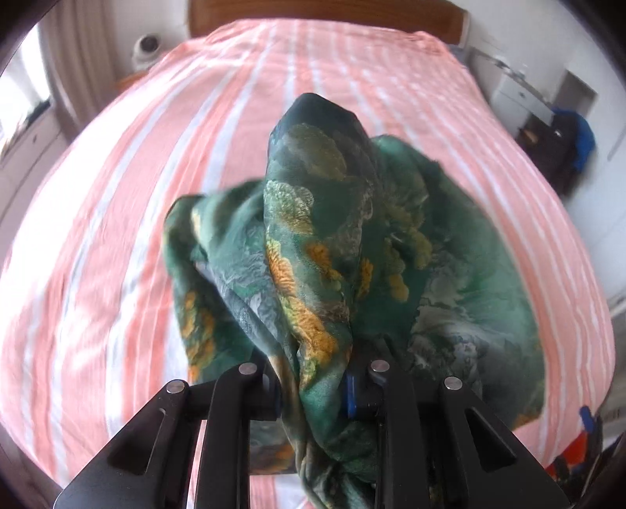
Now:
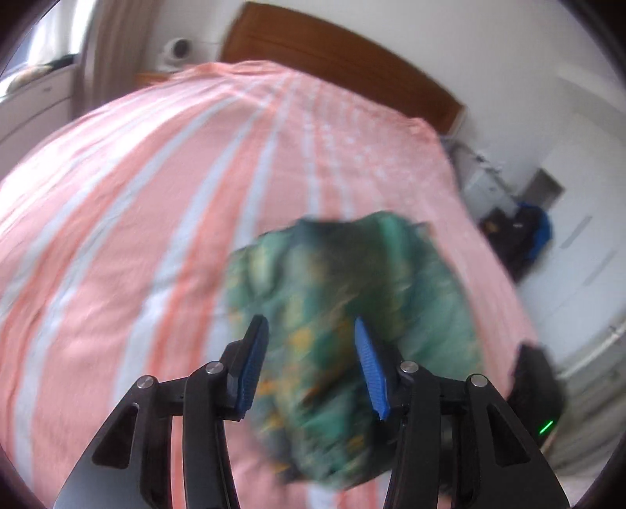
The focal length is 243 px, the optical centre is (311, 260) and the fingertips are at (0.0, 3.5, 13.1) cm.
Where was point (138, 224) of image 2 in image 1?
[108, 238]
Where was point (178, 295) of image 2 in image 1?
[142, 295]
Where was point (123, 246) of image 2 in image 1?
[98, 263]
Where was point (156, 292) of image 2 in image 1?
[126, 296]
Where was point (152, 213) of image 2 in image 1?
[118, 222]
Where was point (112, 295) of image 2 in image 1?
[95, 310]
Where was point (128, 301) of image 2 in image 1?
[106, 311]
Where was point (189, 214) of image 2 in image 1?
[150, 210]
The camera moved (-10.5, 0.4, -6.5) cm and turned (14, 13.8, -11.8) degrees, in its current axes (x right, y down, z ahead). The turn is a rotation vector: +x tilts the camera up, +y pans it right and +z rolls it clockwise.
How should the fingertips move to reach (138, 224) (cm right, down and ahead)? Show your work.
Match in image 1: (108, 238)
Lens distortion: too large to triangulate
Depth ~ 24.4 cm
Right of the camera ~ -21.6 cm
Down from the camera ~ -4.4 cm
From the fingertips = (right, down, depth) - fingertips = (-21.6, -4.4, 24.4) - (0.0, 3.5, 13.1) = (-21.6, -7.9, 11.3) cm
If I closed now, would that point be between the fingertips? no
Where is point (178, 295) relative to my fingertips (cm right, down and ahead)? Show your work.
Match in image 1: (142, 295)
Lens distortion: too large to triangulate
Depth ~ 22.2 cm
Right of the camera ~ -13.6 cm
Down from the camera ~ 3.6 cm
From the fingertips = (right, down, depth) - fingertips = (-13.6, 3.6, 22.2) - (0.0, 3.5, 13.1) = (-13.6, 0.1, 9.1) cm
If I closed now, would that point be between the fingertips? no
